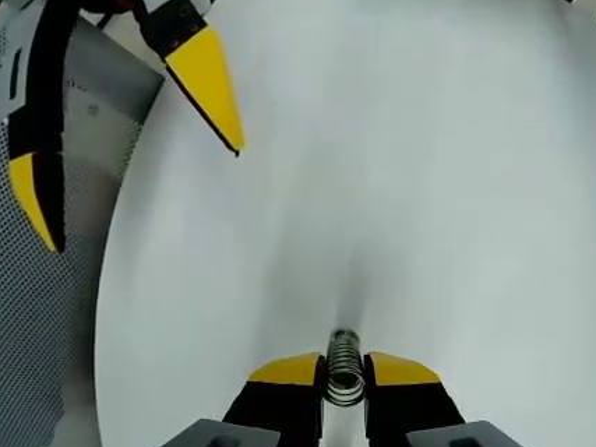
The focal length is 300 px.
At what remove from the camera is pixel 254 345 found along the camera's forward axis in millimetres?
159

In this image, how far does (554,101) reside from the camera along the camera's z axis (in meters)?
0.16

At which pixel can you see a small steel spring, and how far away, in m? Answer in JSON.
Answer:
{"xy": [346, 365], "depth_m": 0.105}

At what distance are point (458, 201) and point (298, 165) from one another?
0.10 m

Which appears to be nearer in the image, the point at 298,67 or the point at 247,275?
the point at 247,275

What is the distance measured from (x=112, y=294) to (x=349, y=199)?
0.18 meters

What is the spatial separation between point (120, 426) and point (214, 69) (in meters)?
0.25

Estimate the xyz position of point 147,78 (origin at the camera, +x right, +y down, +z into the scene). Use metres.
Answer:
(-0.131, -0.120, 0.206)

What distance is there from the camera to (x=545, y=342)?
13.1 centimetres

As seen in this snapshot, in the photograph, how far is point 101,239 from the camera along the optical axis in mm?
213

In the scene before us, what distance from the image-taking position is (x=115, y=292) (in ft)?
0.59

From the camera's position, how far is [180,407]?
15.7cm

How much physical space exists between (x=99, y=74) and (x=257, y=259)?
0.19m

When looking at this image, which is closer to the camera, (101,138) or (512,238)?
(512,238)

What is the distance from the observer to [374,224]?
0.16 metres

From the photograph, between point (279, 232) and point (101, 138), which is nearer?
point (279, 232)

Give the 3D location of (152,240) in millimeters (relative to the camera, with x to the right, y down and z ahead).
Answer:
(-97, 11, 181)

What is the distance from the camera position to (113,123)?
0.20 m
